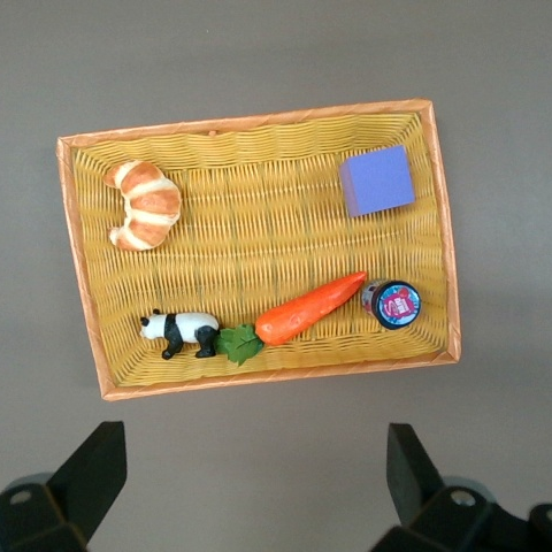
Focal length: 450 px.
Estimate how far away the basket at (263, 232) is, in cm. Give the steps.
Physical span ≈ 40.1 cm
Edges: (76, 269), (450, 228)
Apparent span = √((450 - 76)² + (269 - 228)²) = 376 px
Depth = focal length · physical span / apparent span = 450 · 40.1 / 376 = 48.0 cm
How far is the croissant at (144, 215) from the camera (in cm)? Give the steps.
Physical span ≈ 9.6 cm
Edges: (139, 161), (148, 248)
Apparent span = √((148 - 139)² + (248 - 161)²) = 87 px
Depth = focal length · physical span / apparent span = 450 · 9.6 / 87 = 49.7 cm
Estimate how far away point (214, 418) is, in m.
0.54
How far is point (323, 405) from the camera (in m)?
0.55
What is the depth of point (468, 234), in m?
0.54
